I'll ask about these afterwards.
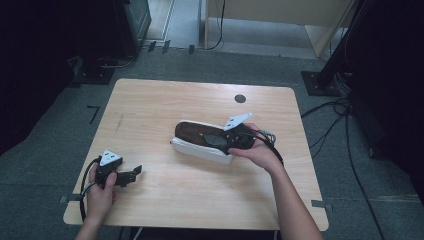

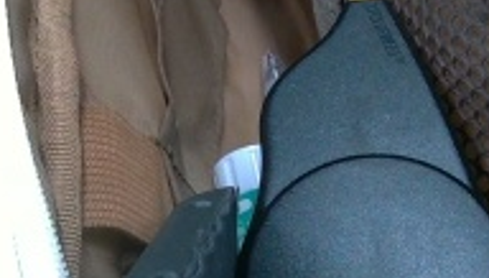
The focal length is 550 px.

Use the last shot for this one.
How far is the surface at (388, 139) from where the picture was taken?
The camera is 0.095 meters from the surface at (388, 139).
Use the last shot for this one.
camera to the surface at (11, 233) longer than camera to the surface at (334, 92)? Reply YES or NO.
YES.
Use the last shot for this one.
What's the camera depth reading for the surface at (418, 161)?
It's roughly 0.090 meters from the lens.
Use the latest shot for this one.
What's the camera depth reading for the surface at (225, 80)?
Looks like 0.202 meters.
